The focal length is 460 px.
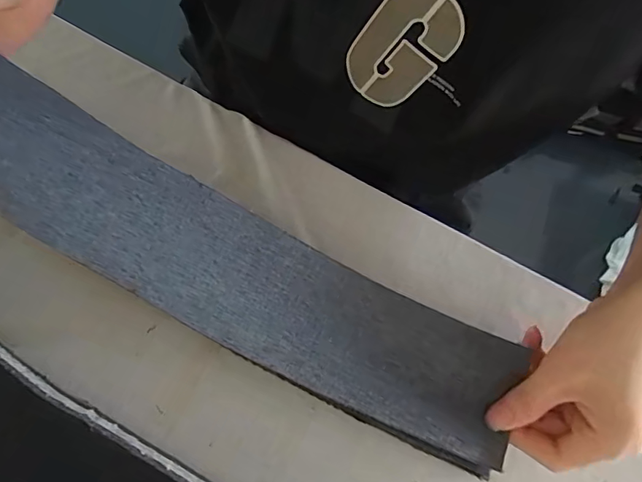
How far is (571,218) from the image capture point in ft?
4.482

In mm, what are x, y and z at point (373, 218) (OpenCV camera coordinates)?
(42, -20, 395)

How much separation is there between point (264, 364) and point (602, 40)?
10.74 inches

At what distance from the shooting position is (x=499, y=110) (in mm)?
321

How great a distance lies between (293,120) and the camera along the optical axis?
0.408m

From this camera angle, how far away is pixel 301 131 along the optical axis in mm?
413

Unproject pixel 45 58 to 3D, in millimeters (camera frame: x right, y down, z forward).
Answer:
(-270, -179, 416)

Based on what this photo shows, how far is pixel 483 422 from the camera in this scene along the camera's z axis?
319mm

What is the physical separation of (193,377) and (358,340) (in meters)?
0.127

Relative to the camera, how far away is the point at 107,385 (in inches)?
12.90

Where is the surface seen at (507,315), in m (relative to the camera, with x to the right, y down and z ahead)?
(0.142, 0.057, 0.376)

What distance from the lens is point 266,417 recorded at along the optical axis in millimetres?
336

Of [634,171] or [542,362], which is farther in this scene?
[634,171]

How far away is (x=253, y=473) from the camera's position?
0.321m

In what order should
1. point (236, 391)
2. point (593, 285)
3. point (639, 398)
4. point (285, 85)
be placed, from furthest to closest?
point (593, 285) > point (285, 85) > point (236, 391) > point (639, 398)

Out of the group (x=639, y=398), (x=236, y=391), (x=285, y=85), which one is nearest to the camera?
(x=639, y=398)

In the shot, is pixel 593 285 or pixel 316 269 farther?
pixel 593 285

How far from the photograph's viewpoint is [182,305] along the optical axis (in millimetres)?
296

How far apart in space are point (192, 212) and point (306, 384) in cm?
13.9

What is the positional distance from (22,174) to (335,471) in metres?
0.287

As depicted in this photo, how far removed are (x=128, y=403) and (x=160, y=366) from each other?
0.033 m

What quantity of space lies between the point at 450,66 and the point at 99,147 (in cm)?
23.8

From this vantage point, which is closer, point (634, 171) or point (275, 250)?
point (275, 250)
